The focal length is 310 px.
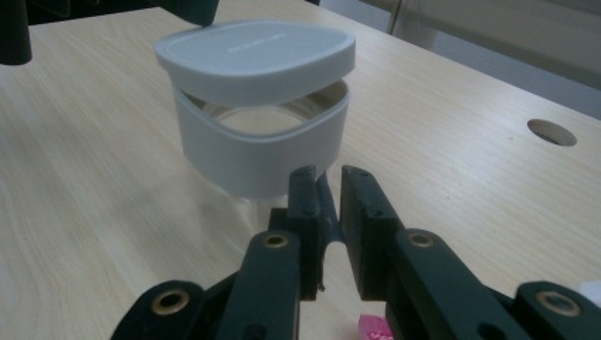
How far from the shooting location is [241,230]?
0.208m

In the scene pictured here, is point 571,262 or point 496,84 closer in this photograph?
point 571,262

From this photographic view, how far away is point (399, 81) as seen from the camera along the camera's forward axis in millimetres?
386

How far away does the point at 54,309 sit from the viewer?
6.37 inches

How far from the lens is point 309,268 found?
73mm

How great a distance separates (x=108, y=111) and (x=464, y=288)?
320 millimetres

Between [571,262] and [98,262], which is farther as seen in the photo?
[571,262]

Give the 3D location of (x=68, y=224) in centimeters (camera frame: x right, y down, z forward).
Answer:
(-15.0, 3.5, 19.8)

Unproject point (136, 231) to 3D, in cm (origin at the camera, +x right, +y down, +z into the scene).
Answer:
(-10.6, 4.0, 19.9)

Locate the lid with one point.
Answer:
[255,54]

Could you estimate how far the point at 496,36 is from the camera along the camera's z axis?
1.359m

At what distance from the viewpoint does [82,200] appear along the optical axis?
0.212 m

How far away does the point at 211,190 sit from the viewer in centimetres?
23.0

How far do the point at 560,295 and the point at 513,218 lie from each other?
22.4 centimetres

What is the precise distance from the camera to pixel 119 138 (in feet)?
0.856

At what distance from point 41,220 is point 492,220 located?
12.55 inches

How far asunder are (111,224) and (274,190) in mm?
138

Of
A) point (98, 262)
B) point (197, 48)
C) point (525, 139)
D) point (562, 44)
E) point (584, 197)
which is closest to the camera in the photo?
point (197, 48)
